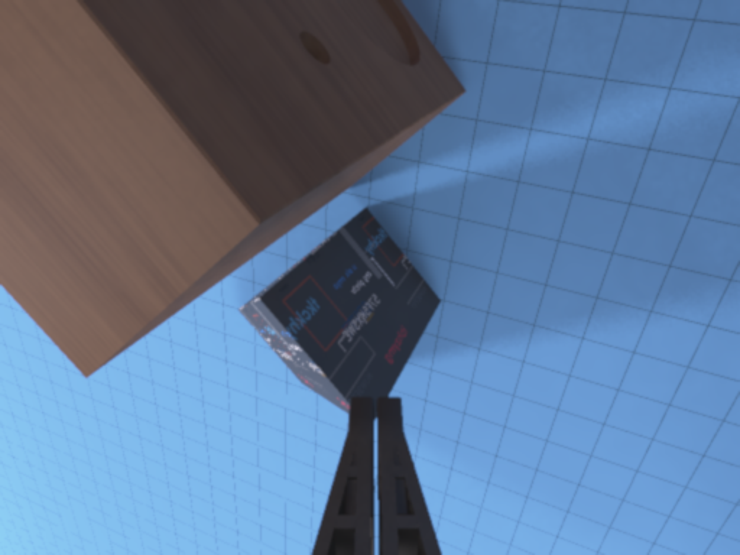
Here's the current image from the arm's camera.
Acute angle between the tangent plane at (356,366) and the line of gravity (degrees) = 0
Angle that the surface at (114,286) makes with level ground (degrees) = 0
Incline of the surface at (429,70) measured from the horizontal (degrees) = 90
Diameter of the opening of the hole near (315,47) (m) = 0.010
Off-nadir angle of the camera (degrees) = 35
